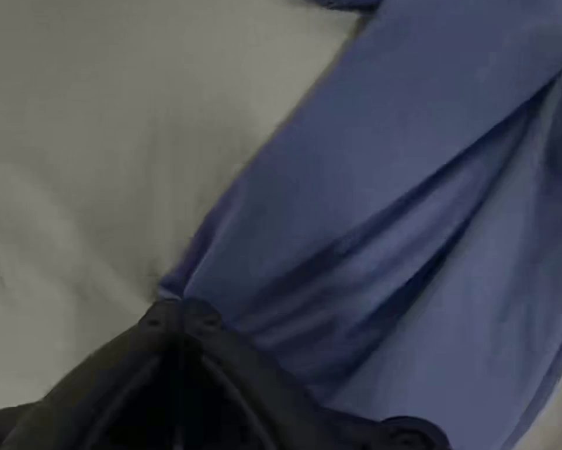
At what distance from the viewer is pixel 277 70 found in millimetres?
134

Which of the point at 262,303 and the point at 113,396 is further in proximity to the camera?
the point at 262,303

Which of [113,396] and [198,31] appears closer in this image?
[113,396]

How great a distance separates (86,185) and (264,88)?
0.083 metres

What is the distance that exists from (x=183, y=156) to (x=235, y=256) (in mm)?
43

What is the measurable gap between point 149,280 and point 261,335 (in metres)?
0.045

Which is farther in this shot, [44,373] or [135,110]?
[135,110]

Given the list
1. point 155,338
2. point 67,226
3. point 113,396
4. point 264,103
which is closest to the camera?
point 113,396

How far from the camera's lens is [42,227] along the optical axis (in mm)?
104

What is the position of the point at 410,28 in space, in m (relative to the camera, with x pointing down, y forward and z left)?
(-0.095, 0.148, -0.075)

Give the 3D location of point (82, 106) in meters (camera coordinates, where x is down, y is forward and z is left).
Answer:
(-0.050, 0.115, 0.083)

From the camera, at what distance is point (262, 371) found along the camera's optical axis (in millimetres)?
77

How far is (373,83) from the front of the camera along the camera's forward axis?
136 millimetres

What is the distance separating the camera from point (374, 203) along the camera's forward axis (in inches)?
4.86

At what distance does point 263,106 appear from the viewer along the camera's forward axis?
0.129 metres

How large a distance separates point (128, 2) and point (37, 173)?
10.1 centimetres

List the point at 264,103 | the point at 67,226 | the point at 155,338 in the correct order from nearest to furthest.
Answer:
the point at 155,338 < the point at 67,226 < the point at 264,103

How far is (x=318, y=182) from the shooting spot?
0.398 ft

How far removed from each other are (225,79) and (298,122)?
1.44 inches

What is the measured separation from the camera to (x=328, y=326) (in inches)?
4.77

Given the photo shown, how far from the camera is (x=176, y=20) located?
0.131m

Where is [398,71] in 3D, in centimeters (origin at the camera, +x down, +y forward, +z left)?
(-6.7, 14.0, -5.9)

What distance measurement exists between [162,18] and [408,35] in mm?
126
